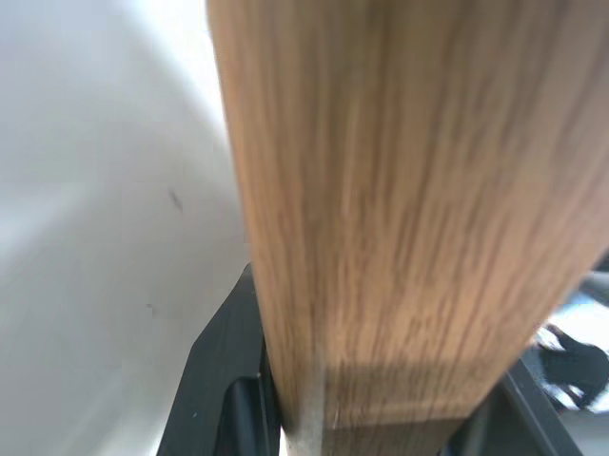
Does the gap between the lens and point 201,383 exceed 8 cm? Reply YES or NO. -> NO
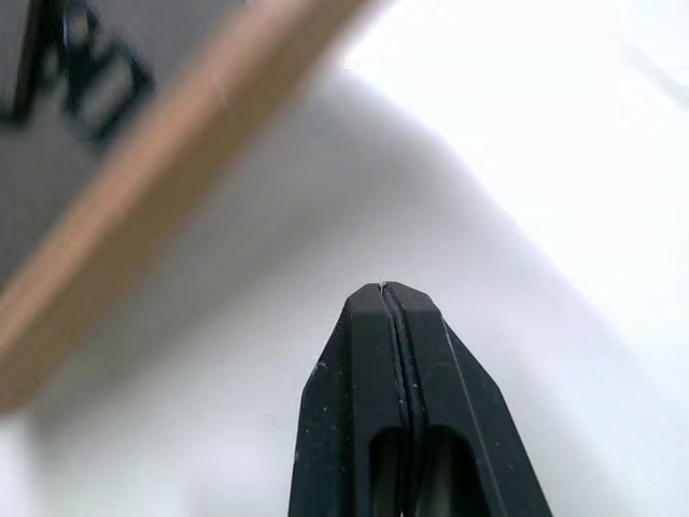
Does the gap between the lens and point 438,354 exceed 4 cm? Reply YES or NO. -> YES
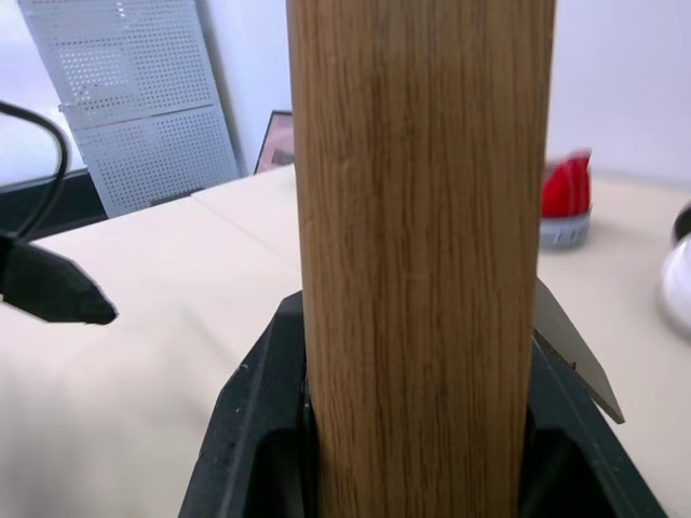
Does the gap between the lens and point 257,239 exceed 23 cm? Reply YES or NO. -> YES
